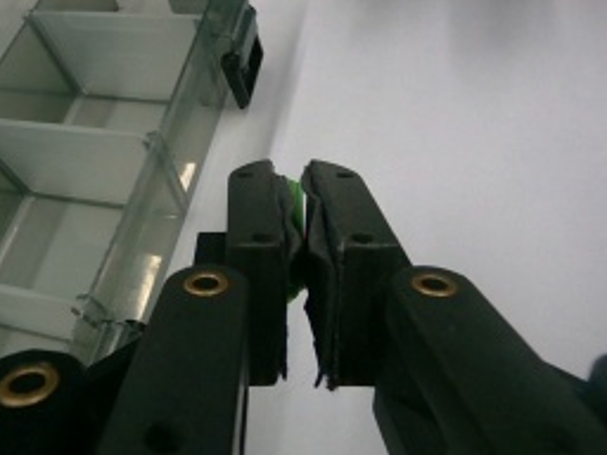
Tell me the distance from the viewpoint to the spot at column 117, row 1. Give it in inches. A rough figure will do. around 9 in
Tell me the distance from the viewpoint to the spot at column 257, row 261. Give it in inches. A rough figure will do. around 3 in
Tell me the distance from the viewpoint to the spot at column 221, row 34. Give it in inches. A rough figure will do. around 6 in
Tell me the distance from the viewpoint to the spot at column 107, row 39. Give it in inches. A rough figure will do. around 7 in
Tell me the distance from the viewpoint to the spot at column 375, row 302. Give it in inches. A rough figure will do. around 3 in
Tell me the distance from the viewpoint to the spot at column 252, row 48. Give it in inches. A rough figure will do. around 7 in
